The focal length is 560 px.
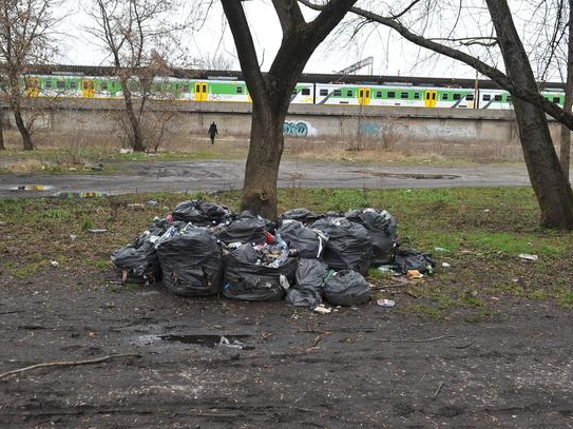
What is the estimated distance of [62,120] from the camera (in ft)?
139

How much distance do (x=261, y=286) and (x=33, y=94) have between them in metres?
25.3

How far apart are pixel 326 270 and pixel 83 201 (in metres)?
7.08

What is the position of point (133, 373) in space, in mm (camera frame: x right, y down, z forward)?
(-1027, 1069, 3716)

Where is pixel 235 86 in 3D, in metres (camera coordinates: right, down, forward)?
(-4.34, -10.92, 47.44)

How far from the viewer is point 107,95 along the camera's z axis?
109 ft

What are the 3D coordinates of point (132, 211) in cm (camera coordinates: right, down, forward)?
(-283, -6, 1015)

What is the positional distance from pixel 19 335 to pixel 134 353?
1017 millimetres

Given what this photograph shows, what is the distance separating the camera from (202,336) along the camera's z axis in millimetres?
4501

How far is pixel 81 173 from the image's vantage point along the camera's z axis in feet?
57.3

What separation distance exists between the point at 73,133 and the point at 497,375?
114 feet

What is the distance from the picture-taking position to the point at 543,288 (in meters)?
6.13

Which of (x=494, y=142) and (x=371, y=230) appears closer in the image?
(x=371, y=230)

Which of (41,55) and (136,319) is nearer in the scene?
(136,319)

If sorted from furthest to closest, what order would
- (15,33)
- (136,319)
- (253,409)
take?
(15,33)
(136,319)
(253,409)

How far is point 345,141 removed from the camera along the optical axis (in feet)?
117

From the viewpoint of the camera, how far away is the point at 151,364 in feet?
12.8

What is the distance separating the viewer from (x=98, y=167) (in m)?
19.1

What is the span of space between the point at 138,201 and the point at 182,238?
6348mm

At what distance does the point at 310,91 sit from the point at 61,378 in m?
47.1

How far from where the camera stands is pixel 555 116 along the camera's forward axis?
26.2 ft

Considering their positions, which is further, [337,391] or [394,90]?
[394,90]

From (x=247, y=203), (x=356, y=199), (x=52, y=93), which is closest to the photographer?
(x=247, y=203)
